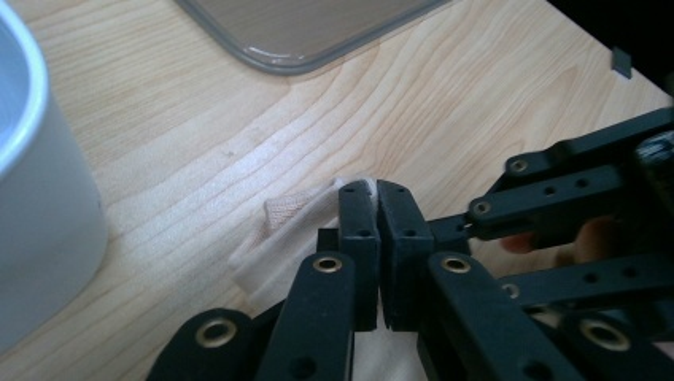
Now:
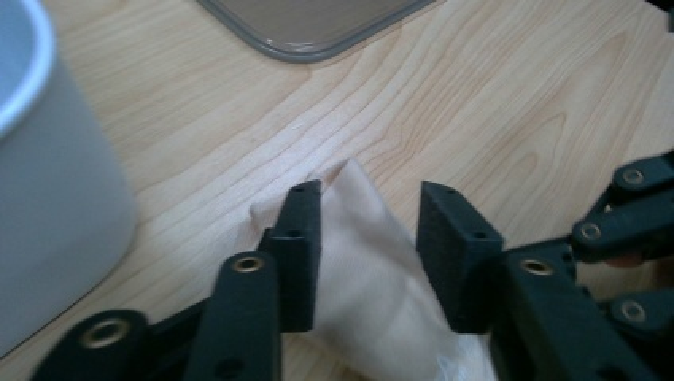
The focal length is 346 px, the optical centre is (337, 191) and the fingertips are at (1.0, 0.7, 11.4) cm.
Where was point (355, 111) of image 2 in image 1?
[332, 129]
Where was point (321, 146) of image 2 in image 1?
[299, 163]
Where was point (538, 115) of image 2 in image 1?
[499, 141]
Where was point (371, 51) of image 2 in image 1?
[349, 68]
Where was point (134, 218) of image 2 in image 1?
[106, 233]
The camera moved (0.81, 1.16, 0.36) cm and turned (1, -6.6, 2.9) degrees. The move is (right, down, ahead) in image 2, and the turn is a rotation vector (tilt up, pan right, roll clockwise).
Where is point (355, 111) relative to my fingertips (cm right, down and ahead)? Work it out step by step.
Same point in image 1: (332, 129)
Lens distortion: small
Without the rotation = (332, 129) rotated by (-1, 6.6, -2.9) degrees = (369, 134)
Parallax in y = 134 - 111 = 23 px
Pixels from centre = 134 - 191 = -57 px
Depth = (focal length * move down - pixels from centre * move ahead) / parallax = (346 * 1.16 - (-57) * 0.36) / 23 = (401.36 - (-20.52)) / 23 = 421.88 / 23 = 18.3 cm
Right of the camera = (x - centre x) * depth / focal length = (355 - 337) * 18.3 / 346 = 1.0 cm
Down from the camera = (y - centre y) * depth / focal length = (111 - 191) * 18.3 / 346 = -4.2 cm
Offset = (right, down, depth) - fingertips = (1.0, -4.2, 18.3) - (1.0, 0.7, 11.4) = (0.0, -4.9, 6.9) cm
Is that point where the fingertips would close? no
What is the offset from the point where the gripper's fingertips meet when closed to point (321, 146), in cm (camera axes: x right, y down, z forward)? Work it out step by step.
Same point in image 1: (299, 163)
Lens distortion: small
Without the rotation = (299, 163) rotated by (-1, 6.6, -2.9) degrees = (338, 170)
Parallax in y = 170 - 146 = 24 px
Pixels from centre = 170 - 191 = -21 px
Depth = (focal length * move down - pixels from centre * move ahead) / parallax = (346 * 1.16 - (-21) * 0.36) / 24 = (401.36 - (-7.56)) / 24 = 408.92 / 24 = 17.0 cm
Right of the camera = (x - centre x) * depth / focal length = (321 - 337) * 17.0 / 346 = -0.8 cm
Down from the camera = (y - centre y) * depth / focal length = (146 - 191) * 17.0 / 346 = -2.2 cm
Offset = (right, down, depth) - fingertips = (-0.8, -2.2, 17.0) - (1.0, 0.7, 11.4) = (-1.8, -2.9, 5.6) cm
Is that point where the fingertips would close? no
